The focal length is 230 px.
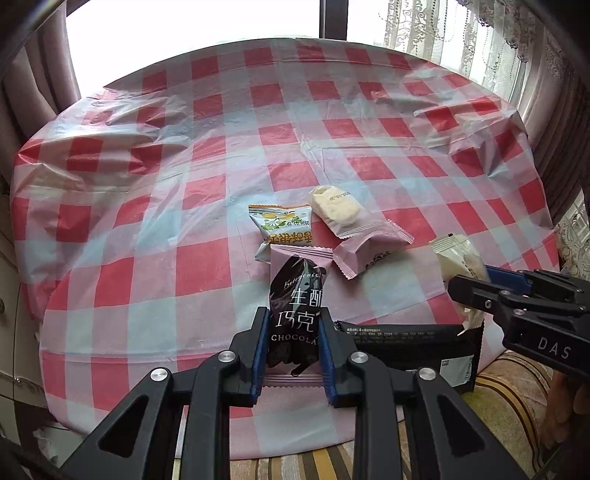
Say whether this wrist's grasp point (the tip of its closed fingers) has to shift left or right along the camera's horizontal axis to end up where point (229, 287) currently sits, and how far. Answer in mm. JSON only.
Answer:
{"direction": "left", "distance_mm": 54}

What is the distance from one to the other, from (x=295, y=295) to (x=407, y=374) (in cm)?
6.7

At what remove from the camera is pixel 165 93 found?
0.317 metres

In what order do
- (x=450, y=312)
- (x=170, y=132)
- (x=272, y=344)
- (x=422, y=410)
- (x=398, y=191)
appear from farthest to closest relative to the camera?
1. (x=170, y=132)
2. (x=398, y=191)
3. (x=450, y=312)
4. (x=272, y=344)
5. (x=422, y=410)

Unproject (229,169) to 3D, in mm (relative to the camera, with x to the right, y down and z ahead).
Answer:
(-82, -116, 284)

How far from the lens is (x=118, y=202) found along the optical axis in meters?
0.260

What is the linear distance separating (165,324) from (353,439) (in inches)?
7.13

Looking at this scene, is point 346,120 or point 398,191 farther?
point 346,120

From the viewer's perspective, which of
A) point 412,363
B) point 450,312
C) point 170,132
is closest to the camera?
point 412,363

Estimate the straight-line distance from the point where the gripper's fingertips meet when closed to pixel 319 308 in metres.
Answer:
0.025

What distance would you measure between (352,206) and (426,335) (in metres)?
0.133

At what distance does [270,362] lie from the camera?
10.6cm

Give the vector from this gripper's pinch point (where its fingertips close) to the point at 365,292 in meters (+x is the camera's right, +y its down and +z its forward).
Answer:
(0.065, -0.003, 0.058)

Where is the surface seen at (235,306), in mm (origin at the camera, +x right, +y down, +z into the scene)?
(-46, 43, 184)

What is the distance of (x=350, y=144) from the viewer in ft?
1.036

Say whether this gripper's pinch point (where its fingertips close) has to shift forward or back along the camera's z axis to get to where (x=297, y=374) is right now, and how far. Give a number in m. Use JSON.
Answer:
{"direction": "back", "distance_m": 0.023}

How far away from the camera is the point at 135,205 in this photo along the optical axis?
0.836 ft

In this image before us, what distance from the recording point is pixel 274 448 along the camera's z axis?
0.120m

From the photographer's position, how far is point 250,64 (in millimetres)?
332

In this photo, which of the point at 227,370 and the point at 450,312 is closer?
the point at 227,370

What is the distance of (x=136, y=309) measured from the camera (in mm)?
179

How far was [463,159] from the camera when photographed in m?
0.303

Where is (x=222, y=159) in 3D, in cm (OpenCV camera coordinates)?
(-10.0, -13.9, 29.9)

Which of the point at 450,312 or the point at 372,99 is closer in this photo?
the point at 450,312

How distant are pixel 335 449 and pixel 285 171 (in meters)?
0.298

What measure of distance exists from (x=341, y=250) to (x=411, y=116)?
0.373 metres

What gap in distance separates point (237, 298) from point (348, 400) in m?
0.139
